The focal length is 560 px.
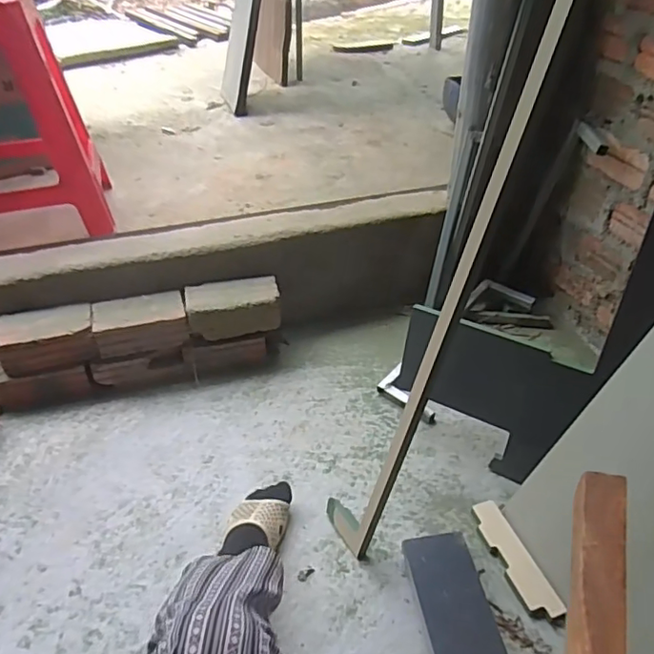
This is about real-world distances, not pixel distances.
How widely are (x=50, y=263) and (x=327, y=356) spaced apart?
588 millimetres

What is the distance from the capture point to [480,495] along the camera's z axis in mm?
913

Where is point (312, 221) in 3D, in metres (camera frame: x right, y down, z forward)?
(-0.030, -0.224, 1.218)

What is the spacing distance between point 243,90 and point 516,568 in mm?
1740

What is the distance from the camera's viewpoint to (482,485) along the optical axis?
3.048ft

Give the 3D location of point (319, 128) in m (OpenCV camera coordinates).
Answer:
(-0.020, -0.644, 1.872)

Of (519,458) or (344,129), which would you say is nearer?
(519,458)

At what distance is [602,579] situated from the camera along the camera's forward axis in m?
0.456

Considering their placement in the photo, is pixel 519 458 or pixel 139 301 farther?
pixel 139 301

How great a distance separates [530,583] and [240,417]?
598mm

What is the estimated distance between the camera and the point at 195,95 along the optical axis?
2.235 metres

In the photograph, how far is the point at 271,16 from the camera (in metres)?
2.192

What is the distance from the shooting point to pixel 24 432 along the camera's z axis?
1074 millimetres

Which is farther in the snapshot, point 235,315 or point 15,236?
point 15,236

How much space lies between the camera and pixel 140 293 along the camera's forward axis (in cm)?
115.5

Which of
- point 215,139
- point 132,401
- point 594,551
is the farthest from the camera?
point 215,139

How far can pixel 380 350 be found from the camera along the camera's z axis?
1.223 m

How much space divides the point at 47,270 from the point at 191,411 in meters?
0.396

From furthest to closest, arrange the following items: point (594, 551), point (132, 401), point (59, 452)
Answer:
1. point (132, 401)
2. point (59, 452)
3. point (594, 551)

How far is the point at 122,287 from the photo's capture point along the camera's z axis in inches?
45.18

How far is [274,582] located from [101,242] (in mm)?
842

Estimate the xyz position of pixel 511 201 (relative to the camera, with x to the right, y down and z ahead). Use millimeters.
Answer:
(433, -291, 1306)

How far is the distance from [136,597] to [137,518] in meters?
0.138
